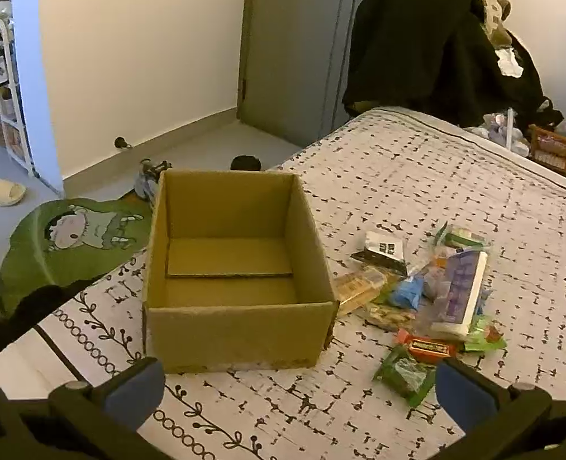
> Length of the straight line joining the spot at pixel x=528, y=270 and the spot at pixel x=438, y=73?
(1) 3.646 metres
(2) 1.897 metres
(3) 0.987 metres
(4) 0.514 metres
(4) 0.514 metres
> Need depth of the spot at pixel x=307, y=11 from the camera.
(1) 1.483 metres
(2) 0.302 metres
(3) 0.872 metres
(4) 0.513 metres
(1) 1.483 metres
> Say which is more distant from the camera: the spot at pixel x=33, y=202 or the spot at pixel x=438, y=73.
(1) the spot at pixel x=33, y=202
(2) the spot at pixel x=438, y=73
(1) the spot at pixel x=33, y=202
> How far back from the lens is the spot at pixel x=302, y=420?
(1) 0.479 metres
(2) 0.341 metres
(2) 0.341 metres
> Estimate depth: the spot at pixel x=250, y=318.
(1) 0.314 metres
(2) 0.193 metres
(1) 0.314 metres
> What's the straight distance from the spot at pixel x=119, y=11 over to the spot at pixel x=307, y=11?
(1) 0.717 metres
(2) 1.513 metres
(1) 0.717 metres
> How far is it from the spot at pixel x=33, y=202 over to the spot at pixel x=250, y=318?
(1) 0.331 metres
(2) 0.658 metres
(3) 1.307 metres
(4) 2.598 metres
(3) 1.307 metres
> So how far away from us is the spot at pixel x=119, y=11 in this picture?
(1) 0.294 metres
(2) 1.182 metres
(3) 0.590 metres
(2) 1.182 metres
